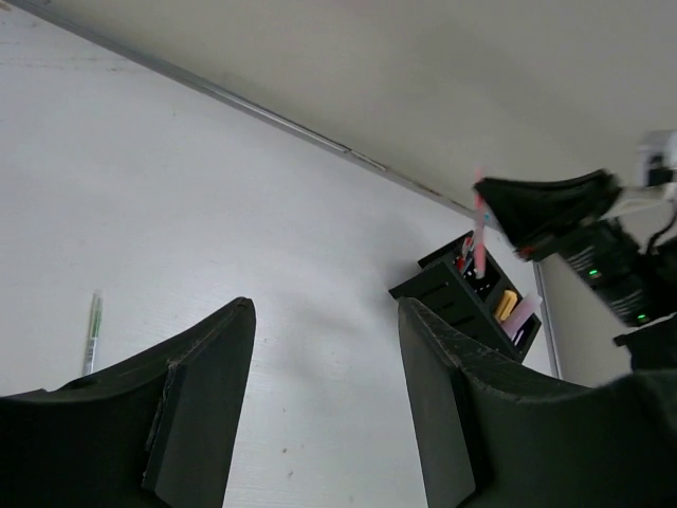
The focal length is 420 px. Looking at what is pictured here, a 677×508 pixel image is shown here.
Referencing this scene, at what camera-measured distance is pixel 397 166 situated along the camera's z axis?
0.817m

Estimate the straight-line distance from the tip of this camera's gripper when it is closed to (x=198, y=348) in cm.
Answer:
6.1

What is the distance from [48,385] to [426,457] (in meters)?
0.436

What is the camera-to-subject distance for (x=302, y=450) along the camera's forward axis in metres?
0.508

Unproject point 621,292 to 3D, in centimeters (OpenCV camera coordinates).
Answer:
(25.9, 3.0, 37.9)

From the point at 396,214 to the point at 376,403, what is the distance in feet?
1.127

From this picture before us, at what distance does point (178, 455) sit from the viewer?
8.1cm

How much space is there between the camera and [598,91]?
63.5 cm

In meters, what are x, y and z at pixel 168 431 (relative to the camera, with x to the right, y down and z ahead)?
(-0.032, 0.032, 0.077)

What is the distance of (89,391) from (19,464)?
21 mm

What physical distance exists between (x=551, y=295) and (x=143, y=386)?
3.370ft

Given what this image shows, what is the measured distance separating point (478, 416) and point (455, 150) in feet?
2.519

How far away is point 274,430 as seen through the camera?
50.1cm

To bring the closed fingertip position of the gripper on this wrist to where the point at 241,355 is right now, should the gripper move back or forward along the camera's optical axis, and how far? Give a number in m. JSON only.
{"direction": "back", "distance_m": 0.020}

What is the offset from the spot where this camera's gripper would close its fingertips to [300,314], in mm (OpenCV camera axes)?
(-51, 61, 432)

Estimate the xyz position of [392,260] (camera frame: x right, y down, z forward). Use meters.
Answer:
(0.089, 0.001, 0.716)

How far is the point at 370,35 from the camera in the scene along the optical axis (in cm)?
57.4

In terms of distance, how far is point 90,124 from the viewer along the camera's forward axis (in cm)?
52.5

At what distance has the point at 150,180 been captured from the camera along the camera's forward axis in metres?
0.539

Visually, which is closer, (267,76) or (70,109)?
(70,109)

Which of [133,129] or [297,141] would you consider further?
[297,141]

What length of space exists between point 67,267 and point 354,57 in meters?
0.470

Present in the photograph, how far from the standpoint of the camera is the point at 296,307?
582mm

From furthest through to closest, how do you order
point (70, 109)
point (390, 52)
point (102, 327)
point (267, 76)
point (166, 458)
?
point (267, 76), point (390, 52), point (70, 109), point (102, 327), point (166, 458)

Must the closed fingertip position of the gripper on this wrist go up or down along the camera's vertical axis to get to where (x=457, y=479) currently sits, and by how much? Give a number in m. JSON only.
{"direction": "down", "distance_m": 0.025}

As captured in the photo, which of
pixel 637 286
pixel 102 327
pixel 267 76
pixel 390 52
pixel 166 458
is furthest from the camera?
pixel 267 76
